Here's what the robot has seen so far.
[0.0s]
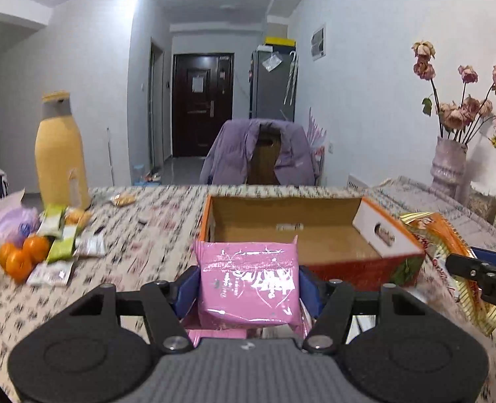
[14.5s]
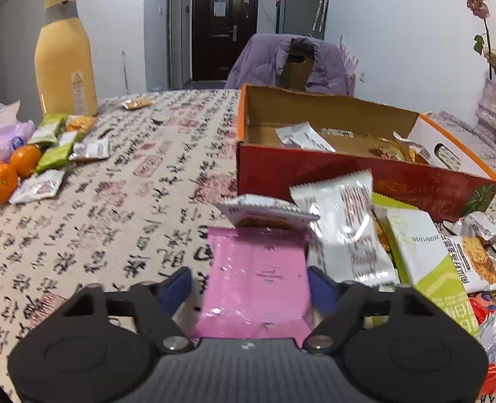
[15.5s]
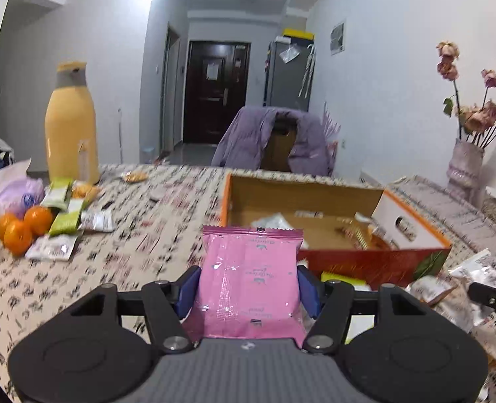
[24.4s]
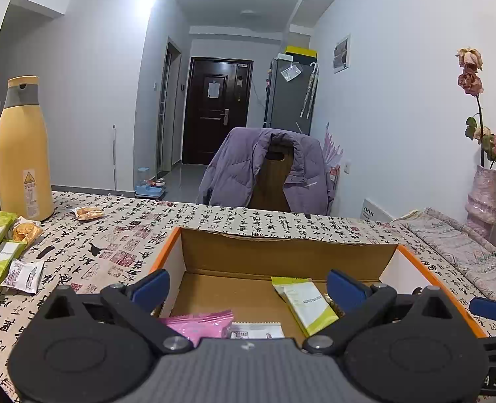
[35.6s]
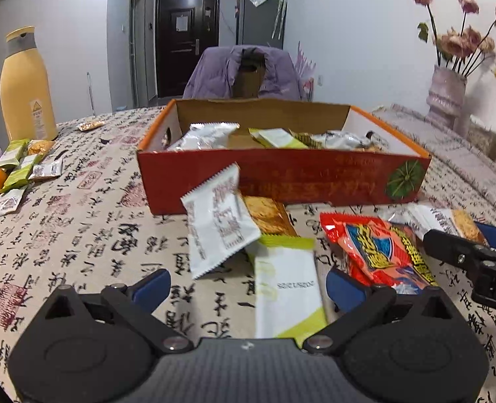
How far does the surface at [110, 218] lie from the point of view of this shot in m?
Its depth is about 0.23 m.
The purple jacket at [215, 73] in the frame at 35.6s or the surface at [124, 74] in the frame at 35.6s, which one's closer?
The purple jacket at [215, 73] in the frame at 35.6s, I think.
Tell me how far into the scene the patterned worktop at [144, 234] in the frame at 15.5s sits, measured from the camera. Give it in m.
The patterned worktop at [144, 234] in the frame at 15.5s sits about 0.36 m away.
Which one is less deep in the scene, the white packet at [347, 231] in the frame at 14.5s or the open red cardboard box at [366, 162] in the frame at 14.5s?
The white packet is closer.
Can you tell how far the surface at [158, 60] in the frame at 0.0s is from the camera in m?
It's 3.44 m away.
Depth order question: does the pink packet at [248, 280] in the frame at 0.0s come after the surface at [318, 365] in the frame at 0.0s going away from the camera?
Yes
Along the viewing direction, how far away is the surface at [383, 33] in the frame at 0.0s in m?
Looks like 1.04 m.
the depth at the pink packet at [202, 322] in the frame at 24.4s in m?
Maybe 0.18 m.
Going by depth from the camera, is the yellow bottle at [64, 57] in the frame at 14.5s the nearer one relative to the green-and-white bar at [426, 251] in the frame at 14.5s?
No
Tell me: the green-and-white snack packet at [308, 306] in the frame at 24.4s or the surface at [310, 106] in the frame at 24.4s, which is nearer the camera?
The green-and-white snack packet at [308, 306] in the frame at 24.4s is in front.
